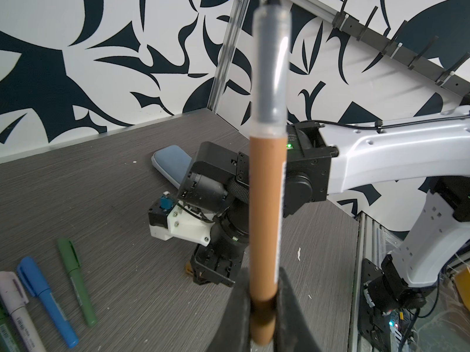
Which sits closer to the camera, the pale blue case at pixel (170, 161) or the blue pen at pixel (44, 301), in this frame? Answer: The blue pen.
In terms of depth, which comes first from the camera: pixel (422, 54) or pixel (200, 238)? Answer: Pixel (200, 238).
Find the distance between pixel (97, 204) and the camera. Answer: 0.420 m.
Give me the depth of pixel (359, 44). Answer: 0.509 m.
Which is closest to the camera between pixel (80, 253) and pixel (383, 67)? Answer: Pixel (80, 253).
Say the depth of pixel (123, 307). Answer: 0.325 m.
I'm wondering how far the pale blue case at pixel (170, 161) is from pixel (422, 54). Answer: 0.680 m.
